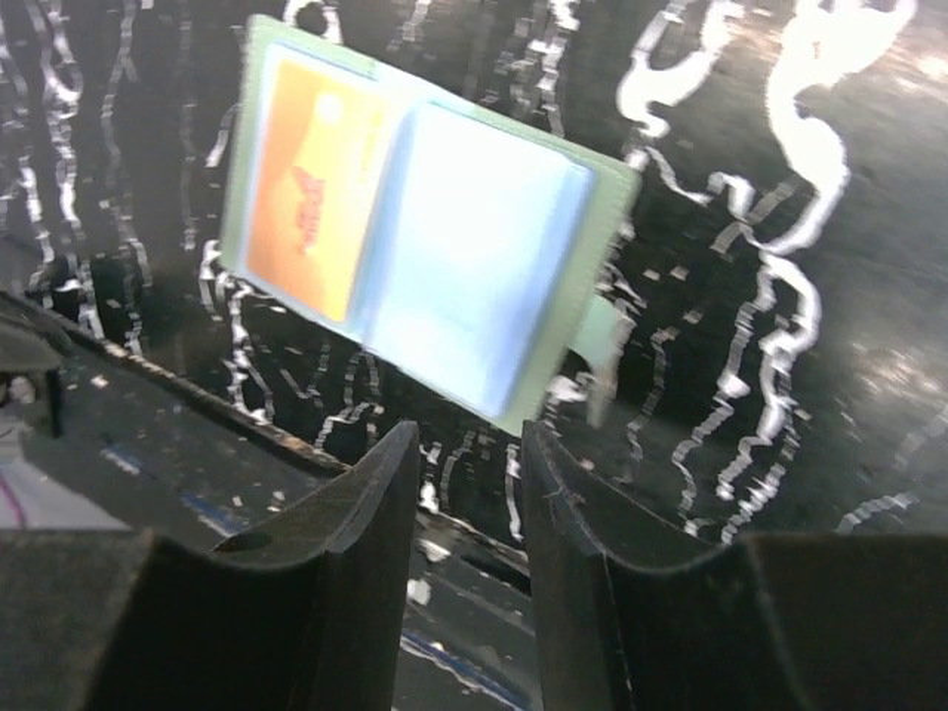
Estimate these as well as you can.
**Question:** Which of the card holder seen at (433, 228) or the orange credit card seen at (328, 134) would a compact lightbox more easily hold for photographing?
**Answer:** The orange credit card

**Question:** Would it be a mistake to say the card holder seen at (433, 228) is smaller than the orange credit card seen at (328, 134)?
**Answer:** Yes

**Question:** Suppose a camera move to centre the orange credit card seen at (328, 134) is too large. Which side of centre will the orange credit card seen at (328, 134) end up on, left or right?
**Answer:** Right

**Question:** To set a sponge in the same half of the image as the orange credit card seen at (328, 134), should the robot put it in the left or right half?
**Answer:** Left

